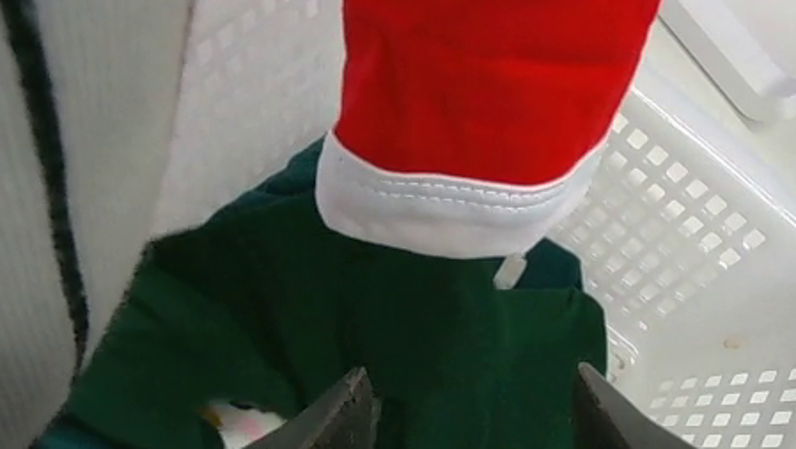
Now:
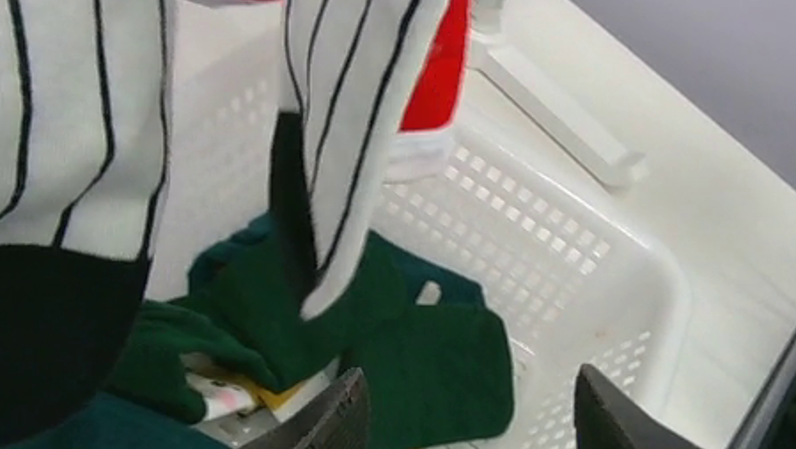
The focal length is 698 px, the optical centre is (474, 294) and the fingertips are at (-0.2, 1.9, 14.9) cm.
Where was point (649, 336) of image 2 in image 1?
out of view
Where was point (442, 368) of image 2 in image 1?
[520, 379]
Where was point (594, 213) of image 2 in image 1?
[750, 191]
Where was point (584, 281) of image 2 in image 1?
[720, 274]
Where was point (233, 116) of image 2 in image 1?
[283, 8]
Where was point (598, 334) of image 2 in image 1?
[727, 343]
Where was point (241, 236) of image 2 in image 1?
[278, 184]
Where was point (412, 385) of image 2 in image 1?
[480, 406]
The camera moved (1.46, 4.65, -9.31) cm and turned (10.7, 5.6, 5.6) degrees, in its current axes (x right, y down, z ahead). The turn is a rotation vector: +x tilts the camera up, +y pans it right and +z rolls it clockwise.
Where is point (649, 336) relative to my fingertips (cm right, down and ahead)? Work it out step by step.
Match in image 1: out of view, so can't triangulate
Depth by eye ≈ 35.3 cm
Right of the camera = (x − centre x) × depth / focal length = (649 − 474) × 35.3 / 698 = 8.9 cm
Down from the camera = (y − centre y) × depth / focal length = (336 − 294) × 35.3 / 698 = 2.1 cm
Offset = (right, down, depth) − fingertips = (8.9, 2.1, 35.3) − (-0.2, 1.9, 14.9) = (9.1, 0.2, 20.4) cm
Would the fingertips close on that exact spot? no
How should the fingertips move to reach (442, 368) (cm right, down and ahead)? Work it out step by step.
Match in image 1: (520, 379)
Lens distortion: small
With the camera's turn undone = (520, 379) rotated by (-10.7, -5.6, -5.6) degrees = (467, 514)
Parallax in y = 514 − 368 = 146 px
Pixels from centre = 514 − 294 = 220 px
Depth = (focal length × move down − pixels from centre × move ahead) / parallax = (698 × 4.65 − 220 × (-9.31)) / 146 = (3245.7 − (-2048.2)) / 146 = 5293.9 / 146 = 36.3 cm
Right of the camera = (x − centre x) × depth / focal length = (442 − 474) × 36.3 / 698 = -1.7 cm
Down from the camera = (y − centre y) × depth / focal length = (368 − 294) × 36.3 / 698 = 3.8 cm
Offset = (right, down, depth) − fingertips = (-1.7, 3.8, 36.3) − (-0.2, 1.9, 14.9) = (-1.5, 1.9, 21.4) cm
Would the fingertips close on that exact spot? no
